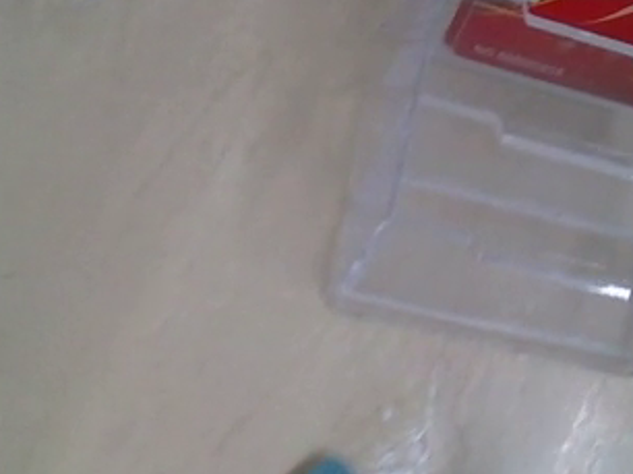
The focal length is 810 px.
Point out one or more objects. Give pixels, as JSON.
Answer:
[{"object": "clear case", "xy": [561, 216]}]

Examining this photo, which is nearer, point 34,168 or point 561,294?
point 34,168

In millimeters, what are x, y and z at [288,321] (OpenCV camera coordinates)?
(-8, 25, 241)

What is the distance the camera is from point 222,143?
0.25 metres

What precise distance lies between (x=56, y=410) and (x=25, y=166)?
0.231 ft

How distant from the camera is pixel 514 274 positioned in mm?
259

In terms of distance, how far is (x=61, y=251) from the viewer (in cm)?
23.2

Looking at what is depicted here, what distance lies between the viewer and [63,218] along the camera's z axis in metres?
0.23

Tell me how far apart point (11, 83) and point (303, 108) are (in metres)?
0.09

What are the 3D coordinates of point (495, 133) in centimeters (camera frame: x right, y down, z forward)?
(5.9, -3.4, 26.7)

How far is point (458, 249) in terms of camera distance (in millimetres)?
256

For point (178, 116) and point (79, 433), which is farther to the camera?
point (178, 116)

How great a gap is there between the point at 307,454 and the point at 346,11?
0.461ft

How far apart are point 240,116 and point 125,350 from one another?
3.10 inches

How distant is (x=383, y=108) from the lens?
260 millimetres

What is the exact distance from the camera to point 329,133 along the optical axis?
0.26m

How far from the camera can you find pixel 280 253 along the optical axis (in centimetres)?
24.4

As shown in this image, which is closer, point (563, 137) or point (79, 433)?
point (79, 433)
